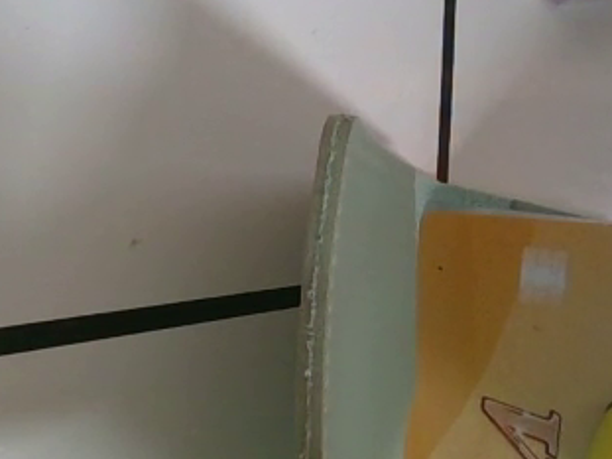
Prompt: Quick one: depth of point (428, 93)?
Options: 16.1 cm | 30.5 cm
Response: 16.1 cm

Prompt: Of point (526, 146) and point (28, 304), which sits deeper in the scene?
Options: point (526, 146) | point (28, 304)
Response: point (526, 146)

Prompt: What's the z-distance of point (490, 428) from the camera?
Options: 14.3 cm | 22.4 cm | 9.2 cm
Response: 14.3 cm

Prompt: In this picture, how far from the camera is point (492, 394)?
Options: 29.5 cm | 3.4 cm | 14.3 cm | 7.0 cm
Response: 14.3 cm

